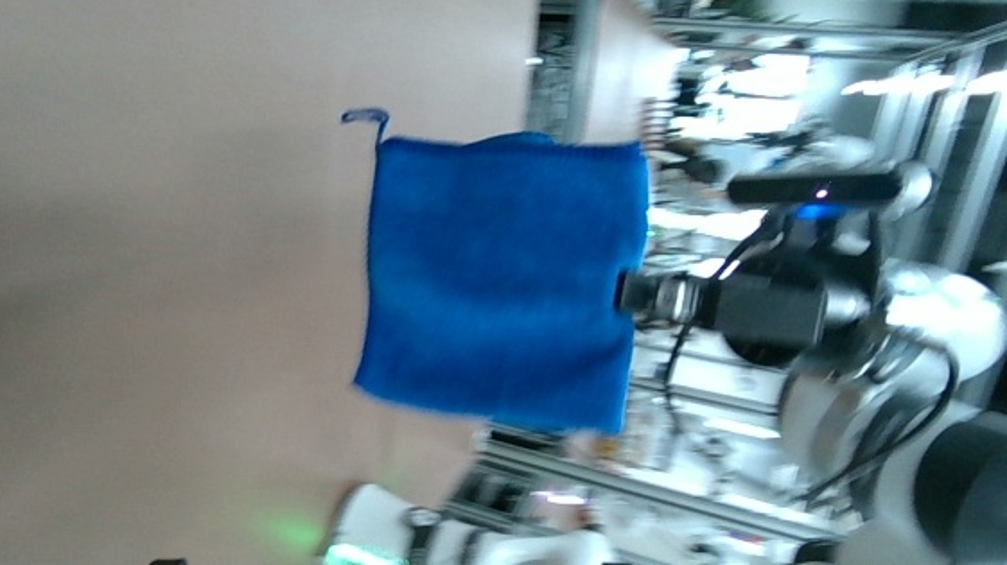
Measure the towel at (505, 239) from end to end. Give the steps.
Physical size: about 17.0 cm
Edge pixels: (490, 420), (515, 133)
Size in the image = sqrt((515 - 490)^2 + (420 - 133)^2) = 288 px
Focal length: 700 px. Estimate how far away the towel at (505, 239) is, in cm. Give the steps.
Depth = focal length * physical size / size in the image = 700 * 17.0 / 288 = 41.3 cm
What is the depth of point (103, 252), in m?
0.529
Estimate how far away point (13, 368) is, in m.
0.478
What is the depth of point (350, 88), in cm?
81.6
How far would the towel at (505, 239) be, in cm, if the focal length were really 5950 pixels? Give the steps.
Depth = focal length * physical size / size in the image = 5950 * 17.0 / 288 = 351.2 cm
